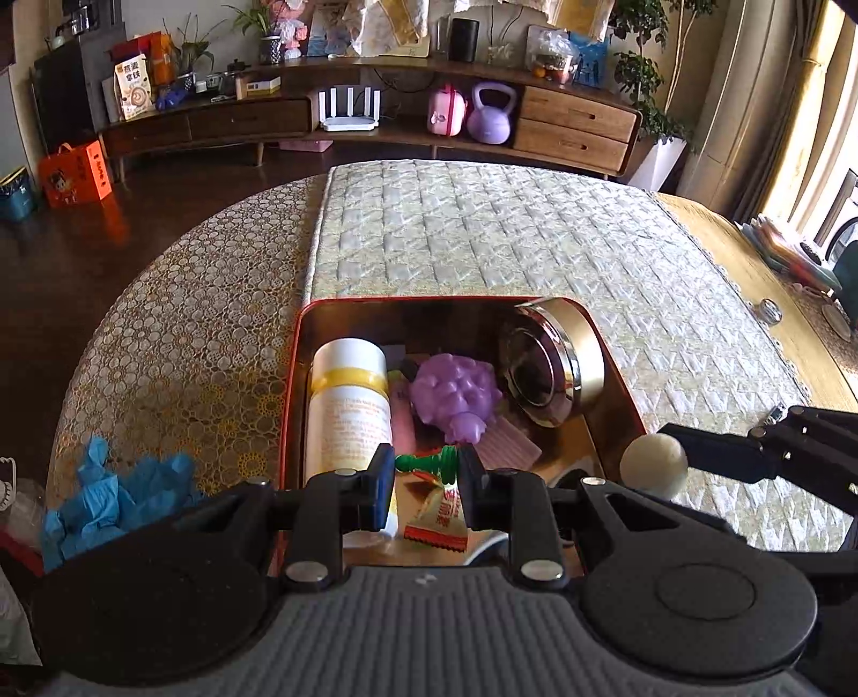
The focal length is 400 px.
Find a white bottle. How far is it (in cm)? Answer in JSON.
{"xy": [349, 407], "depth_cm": 19.6}
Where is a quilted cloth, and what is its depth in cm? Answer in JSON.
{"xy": [400, 226], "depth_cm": 40.2}
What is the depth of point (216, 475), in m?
0.22
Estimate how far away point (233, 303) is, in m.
0.32
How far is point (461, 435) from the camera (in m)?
0.21
